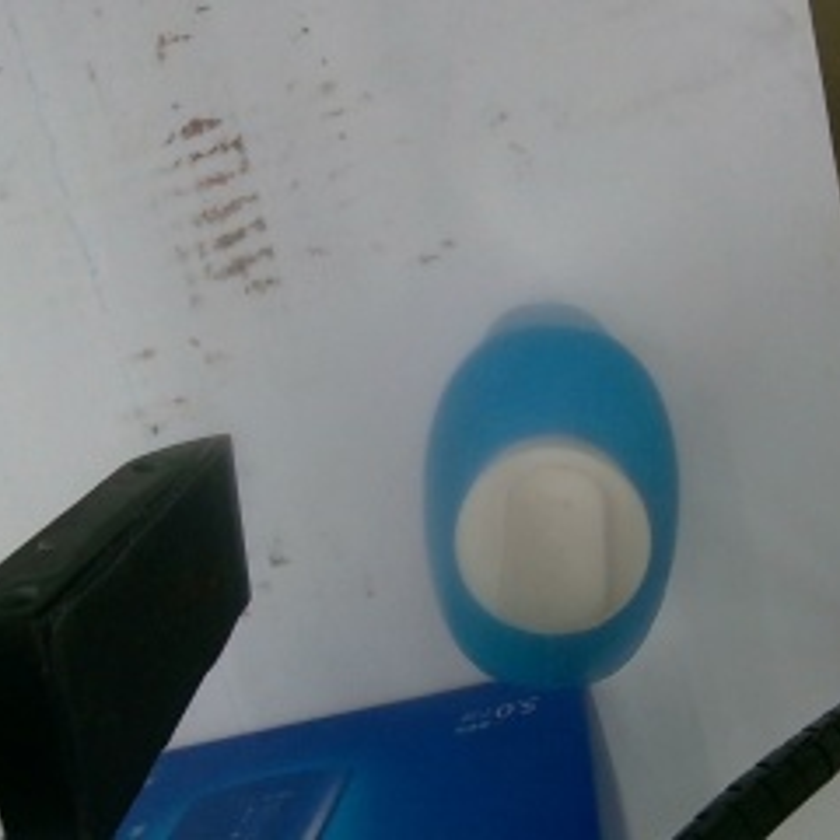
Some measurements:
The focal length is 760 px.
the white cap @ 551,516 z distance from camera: 118 mm
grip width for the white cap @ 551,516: 31 mm
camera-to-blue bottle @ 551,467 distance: 119 mm
